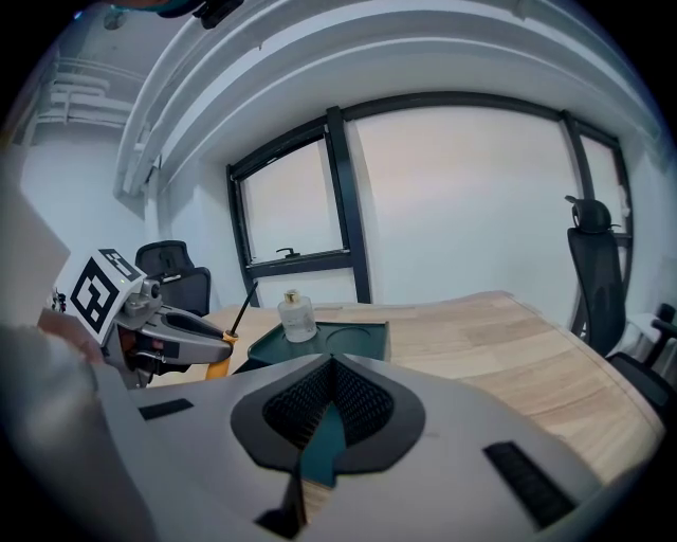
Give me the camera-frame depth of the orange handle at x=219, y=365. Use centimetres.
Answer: 14.3 cm
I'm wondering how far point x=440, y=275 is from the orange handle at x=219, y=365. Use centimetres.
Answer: 93.5 cm
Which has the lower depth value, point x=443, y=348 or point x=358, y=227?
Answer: point x=443, y=348
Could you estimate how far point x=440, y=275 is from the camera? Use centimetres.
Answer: 77.0 cm
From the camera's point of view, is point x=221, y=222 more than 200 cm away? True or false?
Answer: false
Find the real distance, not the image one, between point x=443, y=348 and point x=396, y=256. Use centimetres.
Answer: 61.1 cm
